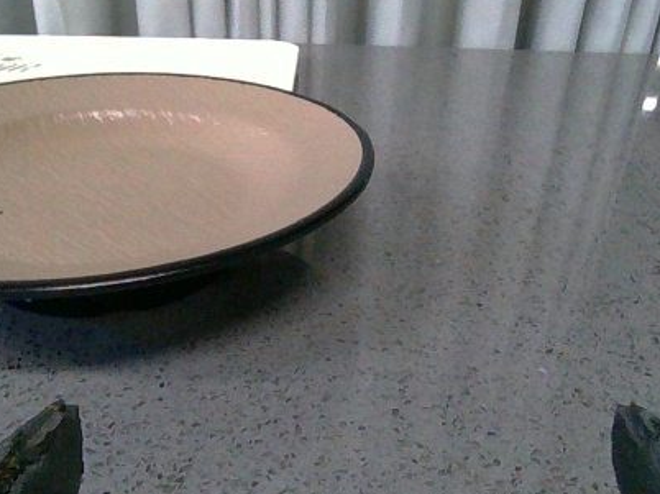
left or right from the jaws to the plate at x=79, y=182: Left.
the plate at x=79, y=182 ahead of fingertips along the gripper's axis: 0.214 meters.
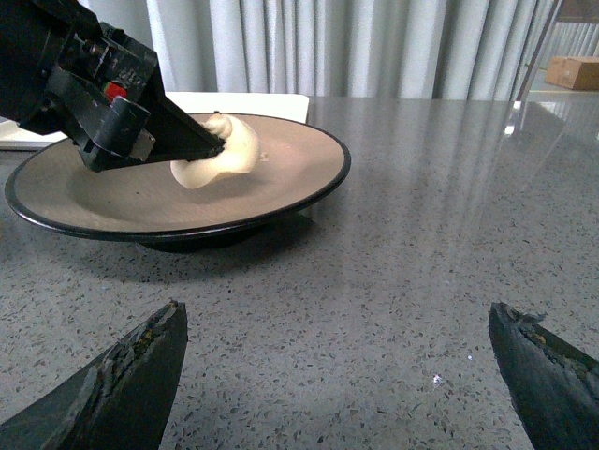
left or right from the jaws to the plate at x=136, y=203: Left.
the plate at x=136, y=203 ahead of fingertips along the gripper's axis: 0.165 meters.
